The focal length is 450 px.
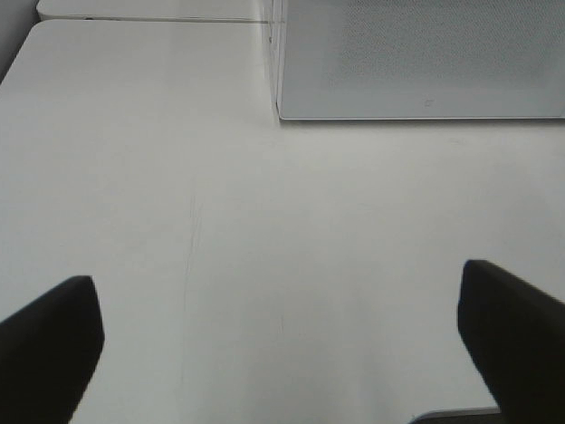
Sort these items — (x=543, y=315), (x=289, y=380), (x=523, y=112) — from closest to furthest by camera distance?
(x=543, y=315) → (x=289, y=380) → (x=523, y=112)

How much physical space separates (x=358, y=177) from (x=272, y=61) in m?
0.205

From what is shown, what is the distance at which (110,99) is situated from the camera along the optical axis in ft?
1.871

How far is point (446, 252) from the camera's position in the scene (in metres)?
0.445

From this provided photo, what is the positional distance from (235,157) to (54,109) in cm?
24.0

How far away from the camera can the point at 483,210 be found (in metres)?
0.480

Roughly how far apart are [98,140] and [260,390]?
339 millimetres

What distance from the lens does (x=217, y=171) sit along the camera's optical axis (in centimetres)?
49.9

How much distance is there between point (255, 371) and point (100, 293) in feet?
0.509

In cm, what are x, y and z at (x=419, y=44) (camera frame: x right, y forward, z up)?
(14.6, 47.1, 17.8)

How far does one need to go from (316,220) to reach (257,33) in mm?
370

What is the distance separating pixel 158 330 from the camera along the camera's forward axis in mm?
383

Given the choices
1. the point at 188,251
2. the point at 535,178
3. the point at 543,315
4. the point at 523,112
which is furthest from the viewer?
the point at 523,112

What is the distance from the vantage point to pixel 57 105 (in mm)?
557

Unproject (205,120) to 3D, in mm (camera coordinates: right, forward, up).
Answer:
(-95, 553, 115)

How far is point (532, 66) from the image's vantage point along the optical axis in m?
0.505

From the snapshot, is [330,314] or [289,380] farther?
[330,314]

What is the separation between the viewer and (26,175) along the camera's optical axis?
0.484m

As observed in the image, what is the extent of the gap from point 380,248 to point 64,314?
1.218 ft

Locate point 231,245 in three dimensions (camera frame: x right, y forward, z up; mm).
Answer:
(-50, 438, -33)

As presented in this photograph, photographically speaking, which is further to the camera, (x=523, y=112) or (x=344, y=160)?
(x=523, y=112)

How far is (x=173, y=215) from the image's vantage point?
45.8 centimetres

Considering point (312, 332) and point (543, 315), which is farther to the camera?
point (312, 332)
